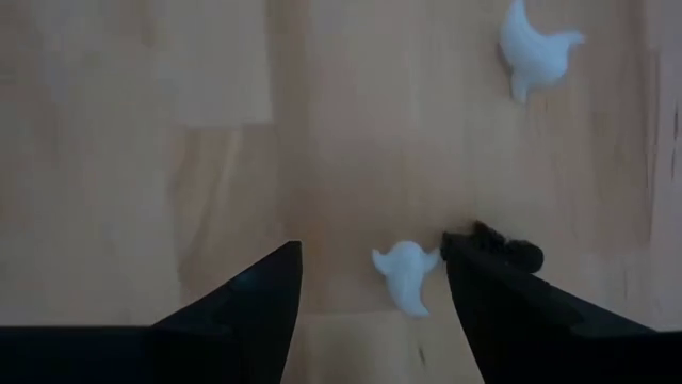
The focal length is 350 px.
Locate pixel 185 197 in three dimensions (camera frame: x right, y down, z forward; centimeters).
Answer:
(-6.4, 0.1, 14.2)

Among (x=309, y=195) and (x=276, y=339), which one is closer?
(x=276, y=339)

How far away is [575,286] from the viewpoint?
0.135 metres

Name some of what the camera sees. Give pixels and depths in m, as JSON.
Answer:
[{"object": "white ghost", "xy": [406, 273], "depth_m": 0.138}]

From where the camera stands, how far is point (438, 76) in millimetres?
133

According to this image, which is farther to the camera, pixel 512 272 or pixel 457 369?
pixel 457 369

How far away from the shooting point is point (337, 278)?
14.1 centimetres

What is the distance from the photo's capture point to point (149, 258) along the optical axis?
145mm

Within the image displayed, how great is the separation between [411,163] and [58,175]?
147 mm

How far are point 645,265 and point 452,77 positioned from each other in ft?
0.341

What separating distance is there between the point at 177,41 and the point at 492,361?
0.153m

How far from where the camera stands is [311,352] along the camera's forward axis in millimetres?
144

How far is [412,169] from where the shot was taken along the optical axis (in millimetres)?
136

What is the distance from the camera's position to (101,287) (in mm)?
147

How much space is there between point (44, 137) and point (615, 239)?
9.21 inches

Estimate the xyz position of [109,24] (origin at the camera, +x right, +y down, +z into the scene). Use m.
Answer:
(-0.094, -0.069, 0.139)

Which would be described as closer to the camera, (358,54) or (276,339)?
(276,339)

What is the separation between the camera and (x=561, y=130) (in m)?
0.131
